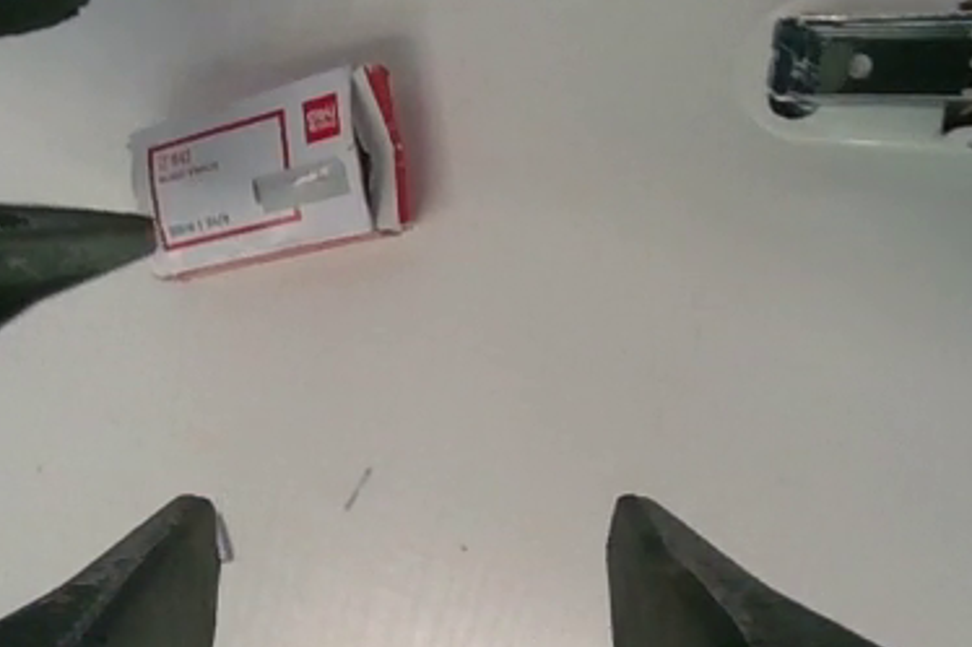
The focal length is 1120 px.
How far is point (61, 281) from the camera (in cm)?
23.5
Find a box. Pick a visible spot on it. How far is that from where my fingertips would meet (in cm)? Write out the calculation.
Where the fingertips would meet: at (411, 516), depth ≈ 14.9 cm
Box: at (266, 180), depth ≈ 26.3 cm
Ahead = object depth - fingertip depth = 26.3 - 14.9 = 11.4 cm
Right of the fingertips ≈ -3.6 cm
Down from the fingertips ≈ -6.6 cm
Total distance = sqrt(ahead^2 + right^2 + down^2) = sqrt(11.4^2 + (-3.6)^2 + (-6.6)^2) = 13.7 cm
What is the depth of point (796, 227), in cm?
21.8
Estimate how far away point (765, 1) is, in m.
0.218
